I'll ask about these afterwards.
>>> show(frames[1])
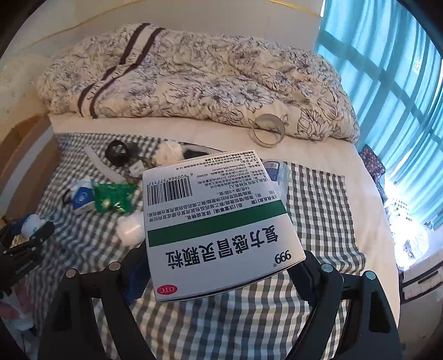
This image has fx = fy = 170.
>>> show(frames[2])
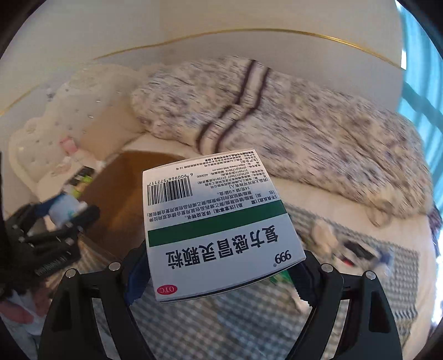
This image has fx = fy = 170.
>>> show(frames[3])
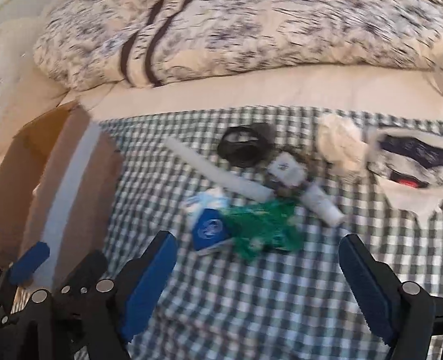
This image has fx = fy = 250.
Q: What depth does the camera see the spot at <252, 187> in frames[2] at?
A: About 9.1 centimeters.
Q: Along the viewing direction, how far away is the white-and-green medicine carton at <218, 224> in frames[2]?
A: Roughly 7.8 centimeters.
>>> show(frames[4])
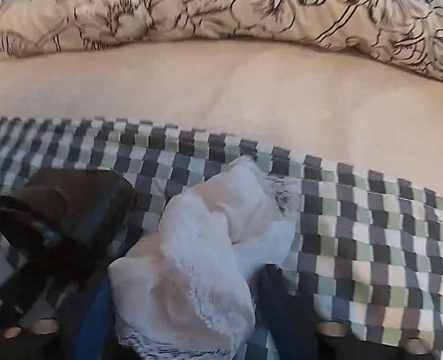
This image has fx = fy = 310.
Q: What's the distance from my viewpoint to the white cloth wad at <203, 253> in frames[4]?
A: 9.9 centimeters from the camera.
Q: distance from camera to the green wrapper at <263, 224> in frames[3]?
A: Maybe 25.7 centimeters.
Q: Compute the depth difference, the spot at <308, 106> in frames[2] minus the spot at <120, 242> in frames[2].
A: About 27.2 centimeters.
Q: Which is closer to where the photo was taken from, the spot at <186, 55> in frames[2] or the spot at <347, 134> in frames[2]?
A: I'd say the spot at <347, 134> in frames[2].
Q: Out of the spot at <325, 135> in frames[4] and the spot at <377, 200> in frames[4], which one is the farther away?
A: Probably the spot at <325, 135> in frames[4].
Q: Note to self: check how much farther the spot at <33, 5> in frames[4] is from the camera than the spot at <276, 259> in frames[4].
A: About 11.4 centimeters.
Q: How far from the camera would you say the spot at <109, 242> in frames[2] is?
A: Somewhere near 37.2 centimeters.
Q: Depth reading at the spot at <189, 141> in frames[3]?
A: 39.6 centimeters.
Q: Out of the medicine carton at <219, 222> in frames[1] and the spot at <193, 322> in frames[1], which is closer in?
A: The medicine carton at <219, 222> in frames[1] is closer to the camera.
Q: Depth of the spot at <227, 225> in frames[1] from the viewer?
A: Looks like 7.9 centimeters.
